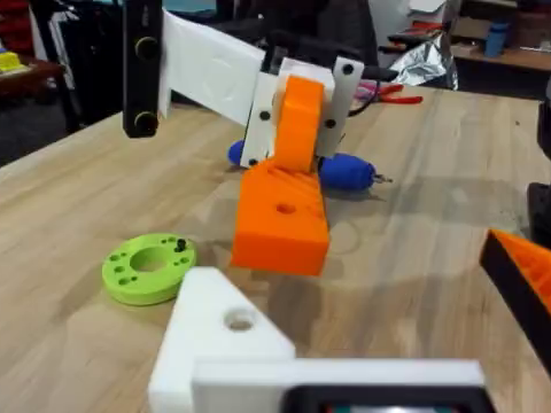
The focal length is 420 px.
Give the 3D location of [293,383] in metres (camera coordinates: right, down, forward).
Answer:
(0.004, 0.044, 0.102)

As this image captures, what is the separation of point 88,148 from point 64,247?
0.843 ft

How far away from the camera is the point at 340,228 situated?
47.8 cm

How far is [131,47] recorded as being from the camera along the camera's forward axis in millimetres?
318

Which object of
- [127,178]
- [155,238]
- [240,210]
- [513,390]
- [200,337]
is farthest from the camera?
[127,178]

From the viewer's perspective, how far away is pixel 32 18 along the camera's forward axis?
11.184ft

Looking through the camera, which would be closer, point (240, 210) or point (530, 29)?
point (240, 210)

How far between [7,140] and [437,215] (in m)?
2.971

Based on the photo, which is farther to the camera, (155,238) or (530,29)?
(530,29)

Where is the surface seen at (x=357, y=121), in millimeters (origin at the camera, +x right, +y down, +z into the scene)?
(149, -155, 755)

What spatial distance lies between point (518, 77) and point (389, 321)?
1.897 metres

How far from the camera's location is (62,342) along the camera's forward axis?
35.1 centimetres

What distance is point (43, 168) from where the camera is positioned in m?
0.612

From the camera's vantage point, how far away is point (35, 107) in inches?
127.64

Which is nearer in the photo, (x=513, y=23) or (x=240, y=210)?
(x=240, y=210)

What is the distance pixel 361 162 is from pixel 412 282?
0.178m

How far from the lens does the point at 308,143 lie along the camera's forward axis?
0.203 meters

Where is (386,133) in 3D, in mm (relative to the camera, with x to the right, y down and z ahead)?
(189, -124, 705)

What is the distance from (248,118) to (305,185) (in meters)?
0.128

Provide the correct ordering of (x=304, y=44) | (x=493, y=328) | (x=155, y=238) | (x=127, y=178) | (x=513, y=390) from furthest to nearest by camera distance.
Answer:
(x=127, y=178), (x=155, y=238), (x=493, y=328), (x=513, y=390), (x=304, y=44)

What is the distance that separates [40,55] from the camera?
132.22 inches

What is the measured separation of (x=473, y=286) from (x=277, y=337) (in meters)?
0.332

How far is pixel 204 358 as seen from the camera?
120 mm
